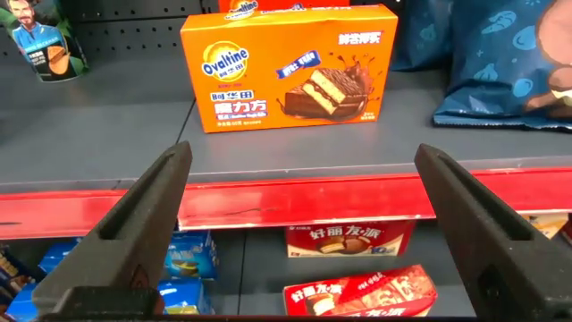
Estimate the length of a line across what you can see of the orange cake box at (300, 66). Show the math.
Physical size: about 17.7 cm
Edges: (190, 74), (388, 61)
Size in pixels = sqrt((388 - 190)^2 + (74 - 61)^2) = 198 px
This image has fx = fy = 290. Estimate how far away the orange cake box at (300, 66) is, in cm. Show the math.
Distance from the camera = focal length * physical size / size in pixels = 290 * 17.7 / 198 = 25.9 cm
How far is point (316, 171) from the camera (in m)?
0.250
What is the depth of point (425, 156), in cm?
11.6
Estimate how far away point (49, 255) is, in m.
0.529
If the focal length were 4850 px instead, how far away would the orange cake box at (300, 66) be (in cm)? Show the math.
Distance from the camera = focal length * physical size / size in pixels = 4850 * 17.7 / 198 = 433.6 cm
